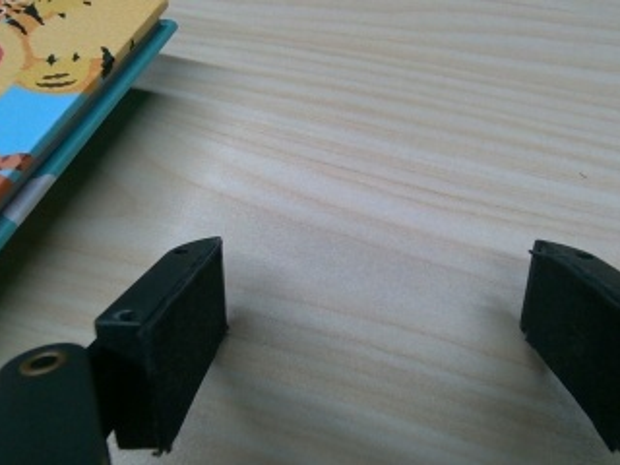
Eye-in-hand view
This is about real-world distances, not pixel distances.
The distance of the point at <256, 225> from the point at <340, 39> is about 8.5 centimetres.
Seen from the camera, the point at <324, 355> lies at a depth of 9.9 centimetres.
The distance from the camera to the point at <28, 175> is 9.7 centimetres.
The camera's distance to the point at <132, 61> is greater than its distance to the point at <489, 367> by 2.3 centimetres.
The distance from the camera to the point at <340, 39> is 15.8 centimetres.
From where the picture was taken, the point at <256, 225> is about 11.8 centimetres away.
